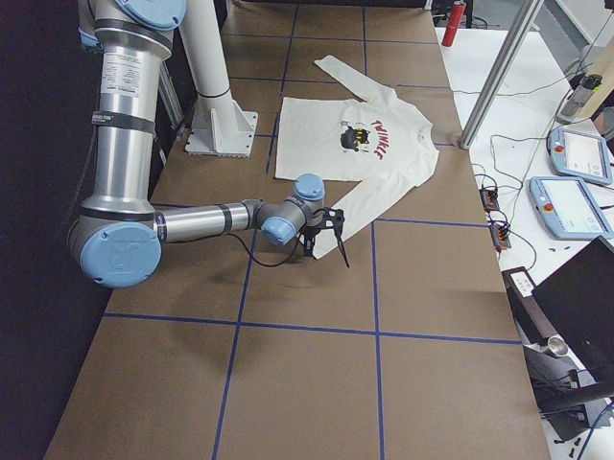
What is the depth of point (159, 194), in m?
1.296
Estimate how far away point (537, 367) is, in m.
1.014
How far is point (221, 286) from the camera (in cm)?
108.8
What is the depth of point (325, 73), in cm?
174.9
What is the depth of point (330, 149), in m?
1.431
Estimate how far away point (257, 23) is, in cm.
203.7
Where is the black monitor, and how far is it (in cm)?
(578, 297), 86.2 cm
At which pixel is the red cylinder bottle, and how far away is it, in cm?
(456, 14), 194.8 cm
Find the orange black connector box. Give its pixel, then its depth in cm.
(488, 196), 138.0 cm
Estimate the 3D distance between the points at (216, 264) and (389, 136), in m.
0.877
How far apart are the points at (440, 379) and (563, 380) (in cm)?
36.5
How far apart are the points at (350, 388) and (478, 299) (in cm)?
47.1
